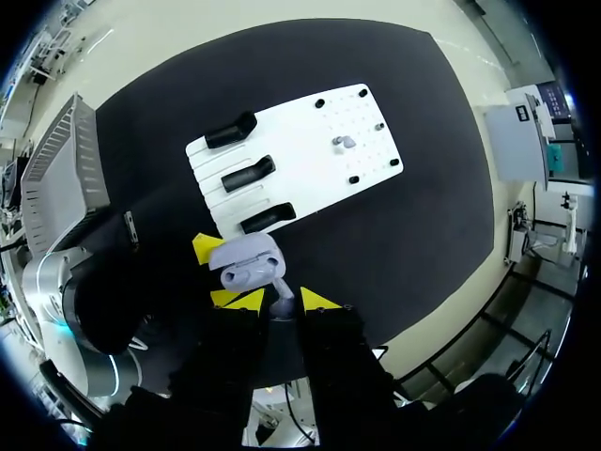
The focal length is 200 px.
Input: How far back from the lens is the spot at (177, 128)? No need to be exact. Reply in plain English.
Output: 9 inches from the camera.
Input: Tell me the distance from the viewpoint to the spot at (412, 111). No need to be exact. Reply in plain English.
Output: Roughly 11 inches.
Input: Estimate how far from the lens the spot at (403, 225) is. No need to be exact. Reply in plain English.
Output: It's 11 inches away.
